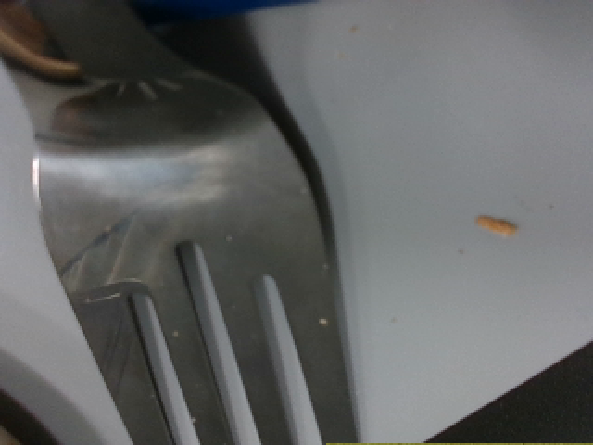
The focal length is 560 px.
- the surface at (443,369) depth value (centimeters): 10.4
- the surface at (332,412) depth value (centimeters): 10.7
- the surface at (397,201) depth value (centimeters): 9.0
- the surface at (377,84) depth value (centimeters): 8.2
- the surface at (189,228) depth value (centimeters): 8.1
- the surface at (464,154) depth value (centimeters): 8.6
